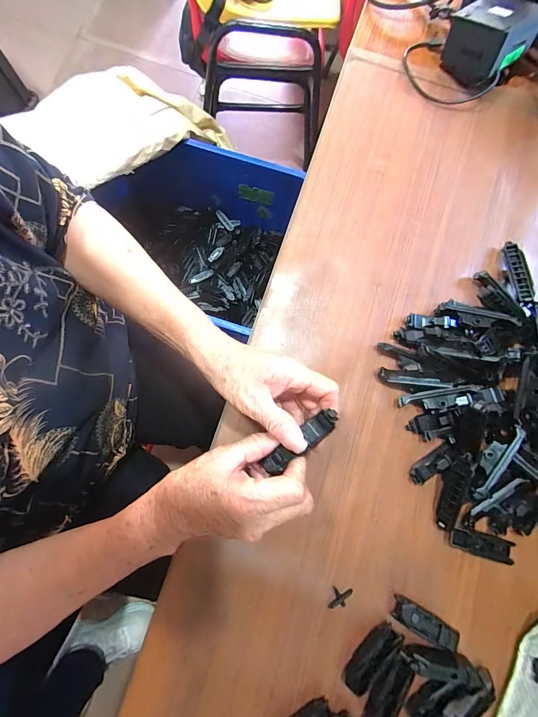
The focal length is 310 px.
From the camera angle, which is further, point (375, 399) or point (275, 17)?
point (275, 17)

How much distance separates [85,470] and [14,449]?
0.10 m

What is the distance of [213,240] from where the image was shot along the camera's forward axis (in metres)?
0.91

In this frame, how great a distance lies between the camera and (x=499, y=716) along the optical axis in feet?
1.04

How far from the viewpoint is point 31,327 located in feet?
0.81

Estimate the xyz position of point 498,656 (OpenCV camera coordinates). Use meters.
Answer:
(0.224, 0.293, 0.329)

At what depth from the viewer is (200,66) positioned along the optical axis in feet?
2.44

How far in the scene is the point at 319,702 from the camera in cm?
30.3

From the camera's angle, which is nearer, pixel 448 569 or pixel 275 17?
pixel 448 569

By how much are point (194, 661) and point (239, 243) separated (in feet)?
2.92

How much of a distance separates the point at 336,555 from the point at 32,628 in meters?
0.27

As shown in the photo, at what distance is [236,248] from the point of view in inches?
36.01

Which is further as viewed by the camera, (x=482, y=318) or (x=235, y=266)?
(x=235, y=266)

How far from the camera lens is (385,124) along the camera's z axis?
15.82 inches

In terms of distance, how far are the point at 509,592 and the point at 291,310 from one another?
36.7 centimetres

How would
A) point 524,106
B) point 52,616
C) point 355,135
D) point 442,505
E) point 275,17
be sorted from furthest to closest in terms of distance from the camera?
point 275,17, point 524,106, point 355,135, point 442,505, point 52,616

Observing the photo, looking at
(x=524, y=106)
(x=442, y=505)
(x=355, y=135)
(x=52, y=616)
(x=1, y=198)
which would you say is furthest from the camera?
(x=524, y=106)

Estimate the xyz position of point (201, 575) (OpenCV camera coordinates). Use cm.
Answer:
(-6.9, 21.5, 30.9)

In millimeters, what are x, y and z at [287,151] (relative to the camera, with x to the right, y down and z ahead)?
(63, -760, 1095)

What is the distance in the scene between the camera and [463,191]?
1.307 feet

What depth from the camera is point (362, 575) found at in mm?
325

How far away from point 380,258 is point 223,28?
28.24 inches

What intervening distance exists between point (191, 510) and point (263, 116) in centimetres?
125.2
